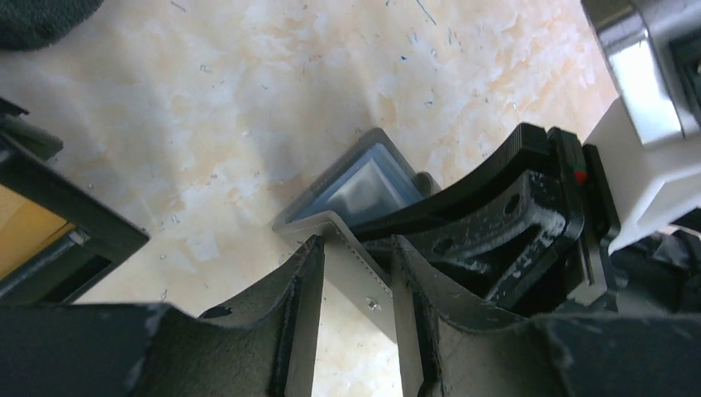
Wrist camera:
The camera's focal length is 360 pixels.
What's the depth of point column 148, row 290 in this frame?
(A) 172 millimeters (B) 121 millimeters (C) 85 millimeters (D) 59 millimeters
A
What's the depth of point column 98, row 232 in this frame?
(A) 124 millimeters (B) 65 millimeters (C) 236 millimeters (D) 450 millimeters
A
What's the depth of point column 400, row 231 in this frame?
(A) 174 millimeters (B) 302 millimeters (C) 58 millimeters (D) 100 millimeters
A
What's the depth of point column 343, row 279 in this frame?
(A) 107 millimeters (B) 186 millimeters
B
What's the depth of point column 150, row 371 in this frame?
31 millimeters.
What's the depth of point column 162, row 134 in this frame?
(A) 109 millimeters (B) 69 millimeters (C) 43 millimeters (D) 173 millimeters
D
